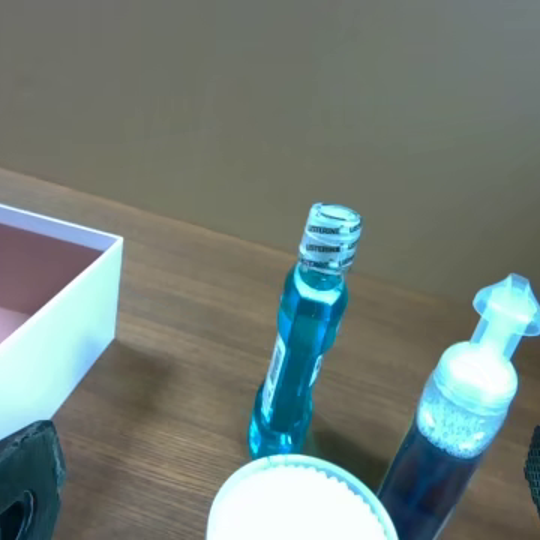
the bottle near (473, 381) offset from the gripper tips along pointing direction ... 12.8 cm
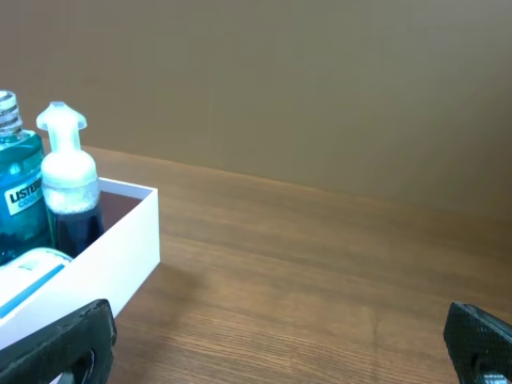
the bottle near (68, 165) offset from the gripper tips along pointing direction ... 20.4 cm
